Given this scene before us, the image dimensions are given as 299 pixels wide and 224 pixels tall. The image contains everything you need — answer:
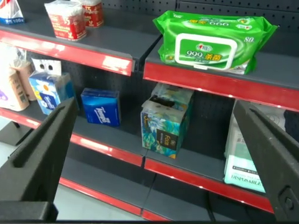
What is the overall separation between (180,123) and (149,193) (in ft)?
1.834

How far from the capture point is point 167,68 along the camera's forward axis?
1.540ft

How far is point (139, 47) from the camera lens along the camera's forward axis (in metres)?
0.523

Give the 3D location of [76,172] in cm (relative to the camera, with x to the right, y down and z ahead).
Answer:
(-40.9, 33.9, 113.1)

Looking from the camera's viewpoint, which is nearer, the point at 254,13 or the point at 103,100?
the point at 254,13

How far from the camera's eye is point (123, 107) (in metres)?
0.955

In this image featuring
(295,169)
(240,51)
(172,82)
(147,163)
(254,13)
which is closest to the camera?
(295,169)

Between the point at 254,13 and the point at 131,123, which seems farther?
the point at 131,123

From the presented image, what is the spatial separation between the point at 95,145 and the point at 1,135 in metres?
1.374

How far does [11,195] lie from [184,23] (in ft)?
1.315

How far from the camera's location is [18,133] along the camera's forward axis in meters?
1.717

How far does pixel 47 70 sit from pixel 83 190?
651 millimetres

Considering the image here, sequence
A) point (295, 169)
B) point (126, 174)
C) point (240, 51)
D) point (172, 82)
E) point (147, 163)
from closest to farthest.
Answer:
1. point (295, 169)
2. point (240, 51)
3. point (172, 82)
4. point (147, 163)
5. point (126, 174)

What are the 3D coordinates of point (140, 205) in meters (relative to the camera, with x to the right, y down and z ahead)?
(-0.045, 0.451, 0.985)

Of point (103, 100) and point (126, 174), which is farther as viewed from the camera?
point (126, 174)

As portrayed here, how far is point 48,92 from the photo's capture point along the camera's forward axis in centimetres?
81.6

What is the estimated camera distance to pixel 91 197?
117.4cm

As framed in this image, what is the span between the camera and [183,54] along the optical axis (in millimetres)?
435

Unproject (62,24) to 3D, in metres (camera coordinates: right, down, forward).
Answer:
(-0.225, -0.227, 0.527)

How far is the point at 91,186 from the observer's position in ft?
3.483

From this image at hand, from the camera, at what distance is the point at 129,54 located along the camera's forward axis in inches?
19.29

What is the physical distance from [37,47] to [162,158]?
538 millimetres

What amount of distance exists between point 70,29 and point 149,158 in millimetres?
487
